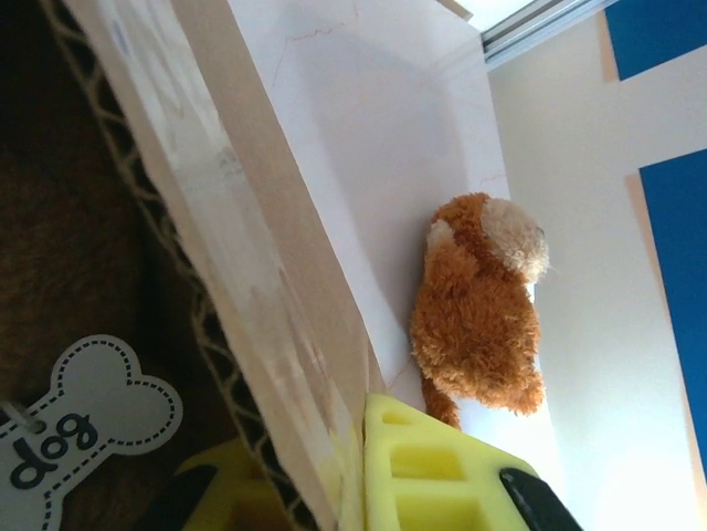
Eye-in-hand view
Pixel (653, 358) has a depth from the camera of 494 mm.
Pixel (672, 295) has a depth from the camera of 483 mm.
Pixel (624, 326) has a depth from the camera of 516 mm.
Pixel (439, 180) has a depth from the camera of 440 mm.
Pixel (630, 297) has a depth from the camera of 512 mm.
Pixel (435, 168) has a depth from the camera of 440 mm.
